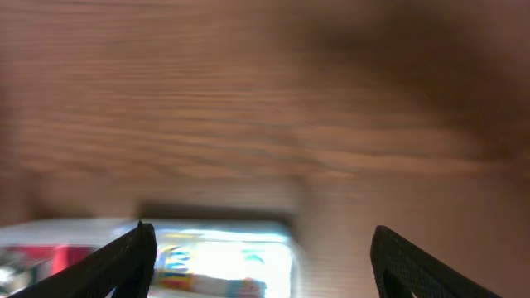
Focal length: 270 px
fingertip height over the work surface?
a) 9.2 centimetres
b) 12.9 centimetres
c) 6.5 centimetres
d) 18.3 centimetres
d) 18.3 centimetres
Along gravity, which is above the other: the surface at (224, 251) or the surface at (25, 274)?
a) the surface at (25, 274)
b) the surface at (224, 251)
a) the surface at (25, 274)
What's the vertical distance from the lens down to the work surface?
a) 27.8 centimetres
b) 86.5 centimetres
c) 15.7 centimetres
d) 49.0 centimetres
a) 27.8 centimetres
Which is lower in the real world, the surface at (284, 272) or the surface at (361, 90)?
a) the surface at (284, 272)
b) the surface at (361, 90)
b) the surface at (361, 90)
